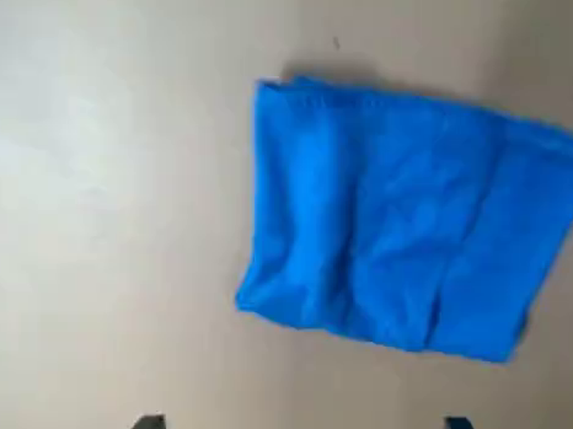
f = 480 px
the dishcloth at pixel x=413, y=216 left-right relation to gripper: Right.
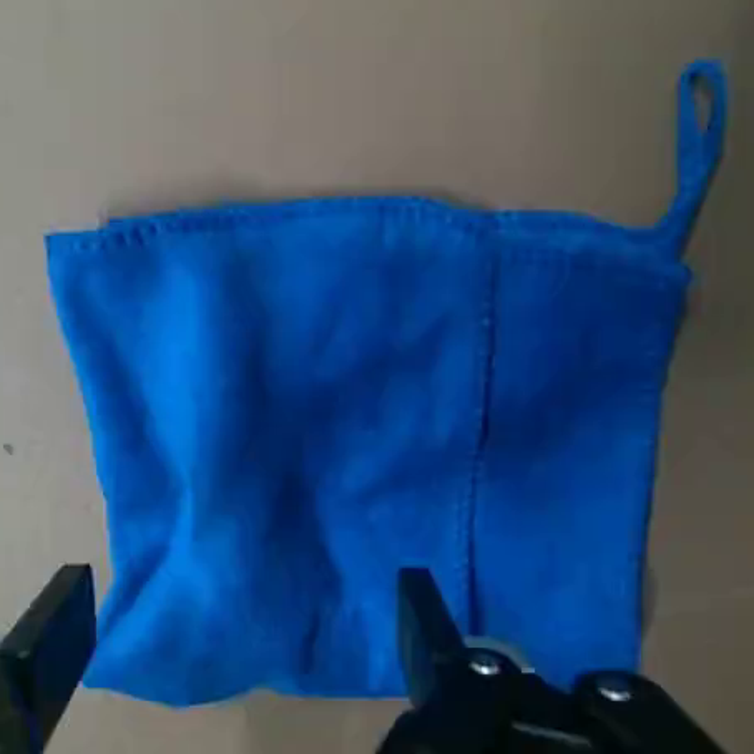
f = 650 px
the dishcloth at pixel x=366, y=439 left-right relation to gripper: Right.
